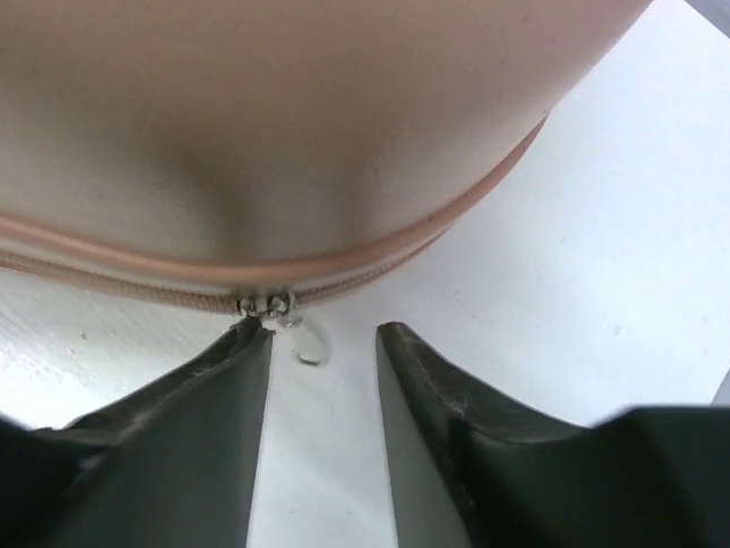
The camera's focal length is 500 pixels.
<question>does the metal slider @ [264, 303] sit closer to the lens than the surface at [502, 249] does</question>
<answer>yes</answer>
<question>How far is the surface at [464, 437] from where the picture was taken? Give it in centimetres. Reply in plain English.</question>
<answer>Looking through the camera, the surface at [464, 437] is about 6.6 cm away.</answer>
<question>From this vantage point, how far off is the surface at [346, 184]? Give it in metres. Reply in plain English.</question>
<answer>The range from the camera to the surface at [346, 184] is 0.104 m.</answer>
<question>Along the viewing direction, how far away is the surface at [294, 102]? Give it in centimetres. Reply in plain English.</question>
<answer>The surface at [294, 102] lies at roughly 8.7 cm from the camera.</answer>
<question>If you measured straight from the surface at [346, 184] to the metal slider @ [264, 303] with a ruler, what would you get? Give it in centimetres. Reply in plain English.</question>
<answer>In the real scene, the surface at [346, 184] and the metal slider @ [264, 303] are separated by 4.7 cm, point to point.</answer>
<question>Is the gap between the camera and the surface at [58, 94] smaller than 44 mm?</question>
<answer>no</answer>
